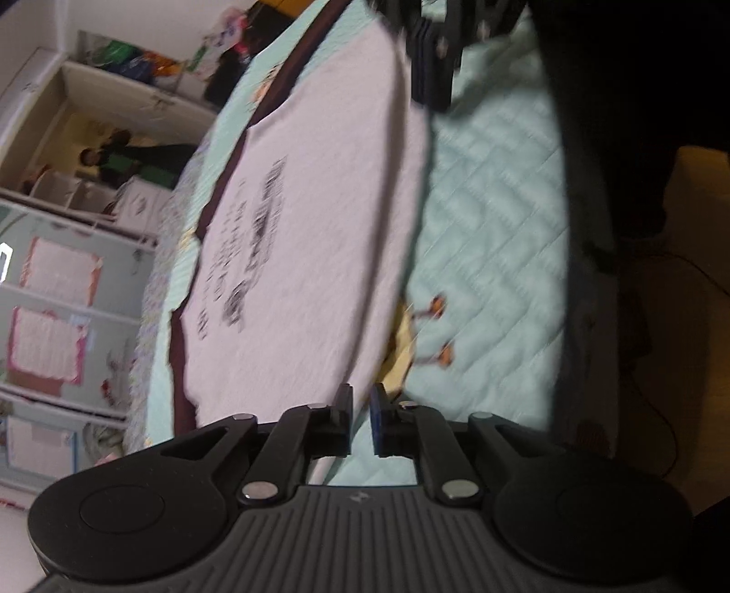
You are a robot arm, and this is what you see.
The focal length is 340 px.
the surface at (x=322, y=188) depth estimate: 26 centimeters
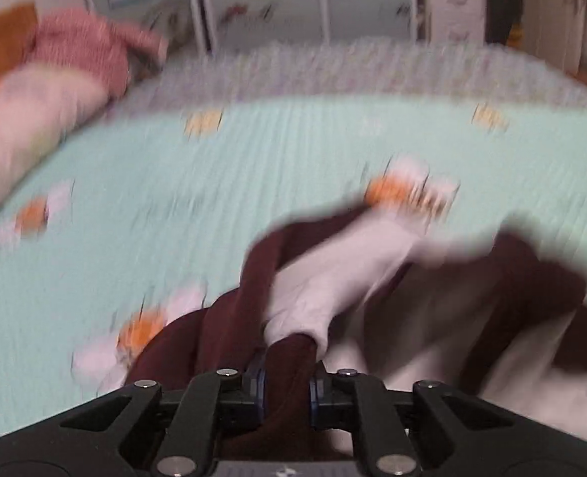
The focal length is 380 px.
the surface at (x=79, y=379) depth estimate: 27 centimeters
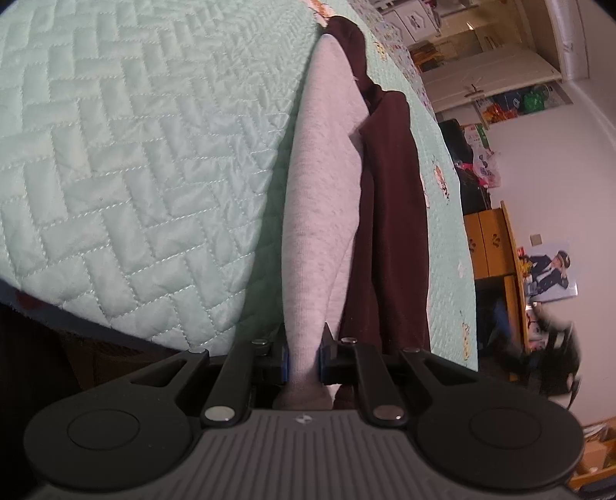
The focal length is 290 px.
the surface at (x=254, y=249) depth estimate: 16 centimeters
